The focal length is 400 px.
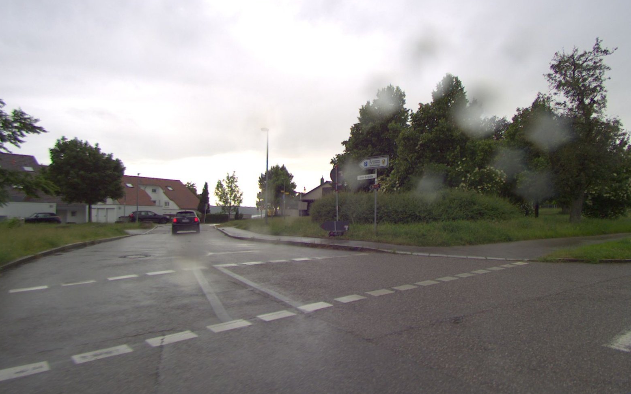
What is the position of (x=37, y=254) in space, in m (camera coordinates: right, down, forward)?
(-6.65, 1.32, 9.50)

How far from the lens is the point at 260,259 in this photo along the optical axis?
30.7 ft

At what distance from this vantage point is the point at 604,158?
21.6 metres

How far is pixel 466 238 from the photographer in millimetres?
13970

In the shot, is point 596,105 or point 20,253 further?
point 596,105

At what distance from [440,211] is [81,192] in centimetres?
3208

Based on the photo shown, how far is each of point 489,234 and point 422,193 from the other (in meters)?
7.34

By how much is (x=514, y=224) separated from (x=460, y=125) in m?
9.51

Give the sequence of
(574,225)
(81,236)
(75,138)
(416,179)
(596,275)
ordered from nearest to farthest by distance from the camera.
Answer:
(596,275) → (81,236) → (574,225) → (416,179) → (75,138)

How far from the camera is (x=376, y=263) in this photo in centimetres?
936

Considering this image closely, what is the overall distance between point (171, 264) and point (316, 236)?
5833 mm

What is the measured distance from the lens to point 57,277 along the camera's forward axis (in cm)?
695

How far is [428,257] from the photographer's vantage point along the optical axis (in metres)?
10.7

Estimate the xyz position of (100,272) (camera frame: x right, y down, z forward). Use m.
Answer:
(-3.99, 1.34, 7.42)

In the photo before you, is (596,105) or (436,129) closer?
(596,105)

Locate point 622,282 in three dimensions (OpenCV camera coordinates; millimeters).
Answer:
(5858, 1580, 7754)

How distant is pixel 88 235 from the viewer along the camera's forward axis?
1522 cm

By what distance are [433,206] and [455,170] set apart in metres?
6.49

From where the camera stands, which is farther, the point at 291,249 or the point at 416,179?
the point at 416,179

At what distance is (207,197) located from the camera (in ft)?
188

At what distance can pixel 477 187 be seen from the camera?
22.7 metres

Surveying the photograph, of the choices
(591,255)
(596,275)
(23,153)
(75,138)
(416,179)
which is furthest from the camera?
(23,153)

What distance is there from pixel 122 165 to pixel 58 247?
28481mm
